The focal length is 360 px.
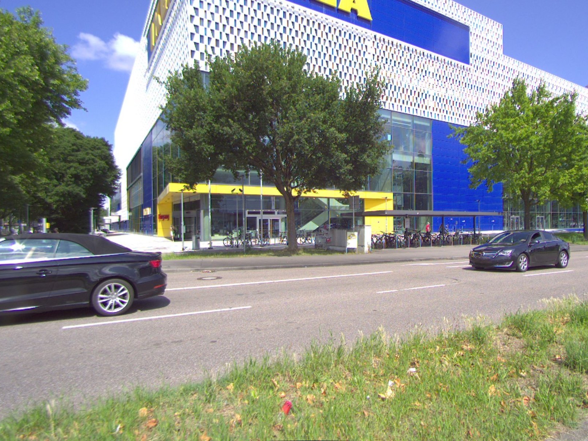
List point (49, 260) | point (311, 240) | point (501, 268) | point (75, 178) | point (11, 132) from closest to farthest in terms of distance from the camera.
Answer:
point (49, 260) < point (501, 268) < point (11, 132) < point (311, 240) < point (75, 178)

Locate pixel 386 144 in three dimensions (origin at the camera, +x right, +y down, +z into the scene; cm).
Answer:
(510, -399, 1962)

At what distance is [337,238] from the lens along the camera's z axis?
23.5 m

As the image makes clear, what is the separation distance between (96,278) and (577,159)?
36.1m

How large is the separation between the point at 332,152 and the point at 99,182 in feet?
194

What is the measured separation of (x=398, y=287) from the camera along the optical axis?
787 cm

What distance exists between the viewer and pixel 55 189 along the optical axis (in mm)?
58405

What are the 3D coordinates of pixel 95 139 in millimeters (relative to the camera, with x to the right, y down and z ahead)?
(-34773, -13664, 65636)

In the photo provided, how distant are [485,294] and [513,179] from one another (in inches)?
1059

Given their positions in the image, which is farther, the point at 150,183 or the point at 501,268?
the point at 150,183

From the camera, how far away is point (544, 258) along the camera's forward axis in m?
13.1

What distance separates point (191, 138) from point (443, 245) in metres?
18.6

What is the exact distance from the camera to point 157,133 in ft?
51.1

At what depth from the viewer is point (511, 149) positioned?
31810 mm

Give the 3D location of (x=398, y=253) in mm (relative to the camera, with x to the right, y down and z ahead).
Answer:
(5571, 1688, 19036)

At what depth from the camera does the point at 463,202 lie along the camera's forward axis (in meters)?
52.4

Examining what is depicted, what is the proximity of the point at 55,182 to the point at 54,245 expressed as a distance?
6391 cm

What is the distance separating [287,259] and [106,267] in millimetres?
9513

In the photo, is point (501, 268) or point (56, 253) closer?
point (56, 253)

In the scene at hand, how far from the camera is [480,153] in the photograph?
2967 centimetres

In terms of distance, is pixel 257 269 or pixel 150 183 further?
pixel 150 183

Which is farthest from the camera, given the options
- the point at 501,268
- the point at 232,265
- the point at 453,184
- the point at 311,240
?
the point at 453,184

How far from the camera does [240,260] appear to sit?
48.8ft
